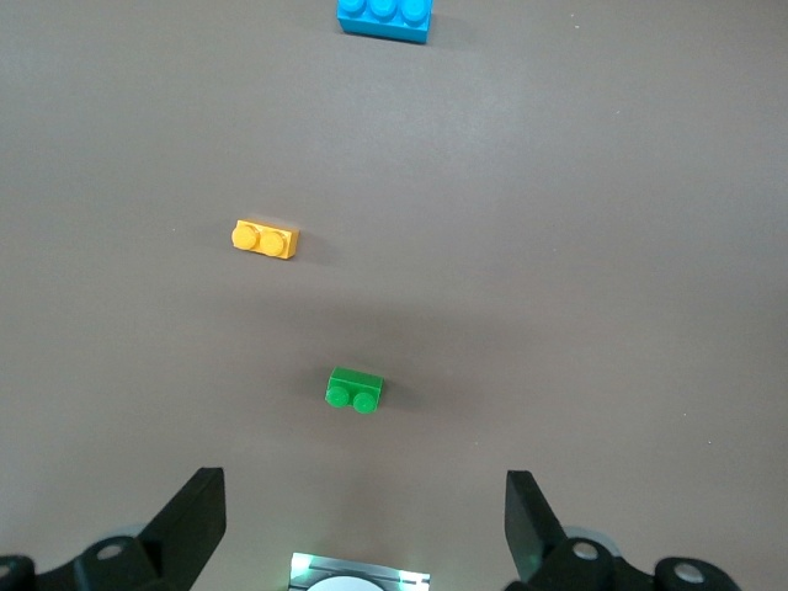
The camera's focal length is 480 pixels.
- the green two-stud brick less than 80 cm from the end effector fingertips
Format: JSON
- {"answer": true}
